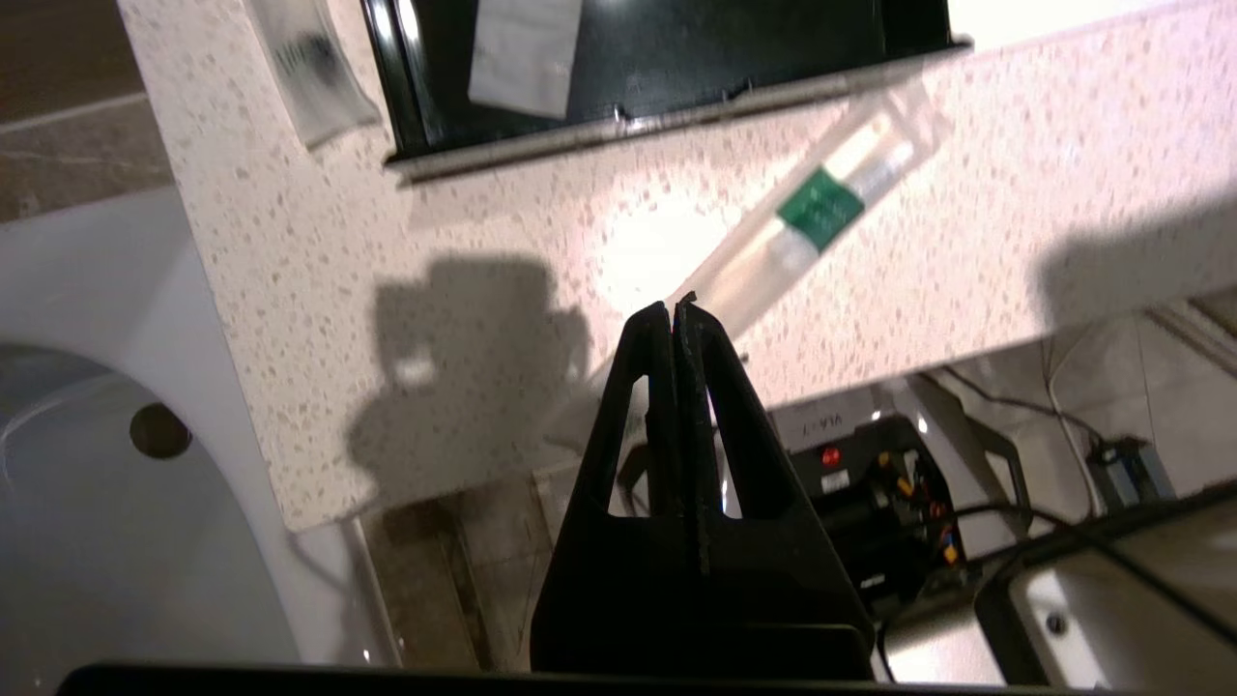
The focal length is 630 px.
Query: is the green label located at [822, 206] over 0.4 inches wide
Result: yes
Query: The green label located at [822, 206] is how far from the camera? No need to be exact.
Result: 10 inches
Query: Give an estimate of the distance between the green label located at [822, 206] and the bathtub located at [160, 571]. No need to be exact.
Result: 42 inches
